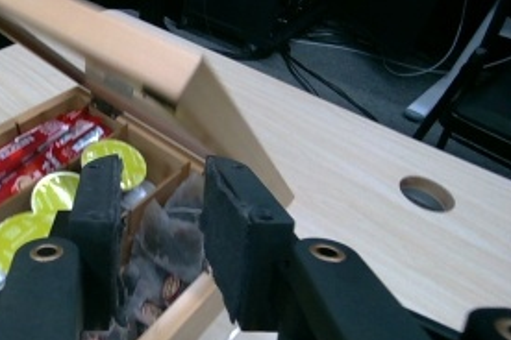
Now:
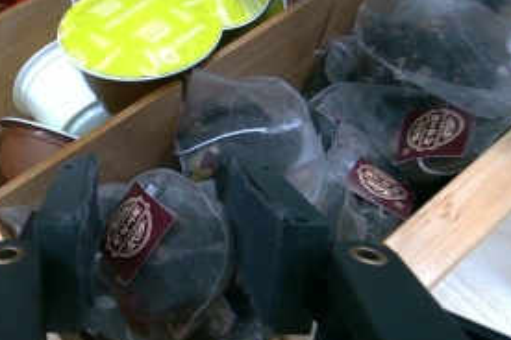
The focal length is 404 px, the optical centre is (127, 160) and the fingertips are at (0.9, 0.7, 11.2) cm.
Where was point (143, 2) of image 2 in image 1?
[31, 229]
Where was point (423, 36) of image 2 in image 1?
[165, 241]
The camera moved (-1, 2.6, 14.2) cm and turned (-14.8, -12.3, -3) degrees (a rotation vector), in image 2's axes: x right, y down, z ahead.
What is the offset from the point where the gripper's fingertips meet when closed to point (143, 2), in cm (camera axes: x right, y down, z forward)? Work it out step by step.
In image 1: (31, 229)
Lens distortion: small
With the camera's turn undone = (31, 229) rotated by (14.8, 12.3, 3) degrees = (120, 120)
Parallax in y = 120 - 2 = 118 px
Pixels from centre = 120 - 160 = -40 px
Depth = (focal length * move down - pixels from centre * move ahead) / parallax = (404 * 2.6 - (-40) * 14.2) / 118 = (1050.4 - (-568)) / 118 = 1618.4 / 118 = 13.7 cm
Right of the camera = (x - centre x) * depth / focal length = (143 - 127) * 13.7 / 404 = 0.5 cm
Down from the camera = (y - centre y) * depth / focal length = (2 - 160) * 13.7 / 404 = -5.4 cm
From the fingertips = (right, down, depth) - fingertips = (0.5, -5.4, 13.7) - (0.9, 0.7, 11.2) = (-0.4, -6.1, 2.5) cm
Is that point where the fingertips would close? no
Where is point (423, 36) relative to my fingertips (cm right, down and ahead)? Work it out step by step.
In image 1: (165, 241)
Lens distortion: small
With the camera's turn undone = (165, 241) rotated by (14.8, 12.3, 3) degrees = (253, 141)
Parallax in x = 253 - 423 = -170 px
Pixels from centre = 253 - 127 = 126 px
Depth = (focal length * move right - pixels from centre * move ahead) / parallax = (404 * (-1) - 126 * 14.2) / (-170) = (-404 - 1789.2) / (-170) = -2193.2 / (-170) = 12.9 cm
Right of the camera ~ 9.6 cm
Down from the camera ~ -4.0 cm
From the fingertips = (right, down, depth) - fingertips = (9.6, -4.0, 12.9) - (0.9, 0.7, 11.2) = (8.7, -4.7, 1.7) cm
Is that point where the fingertips would close? no
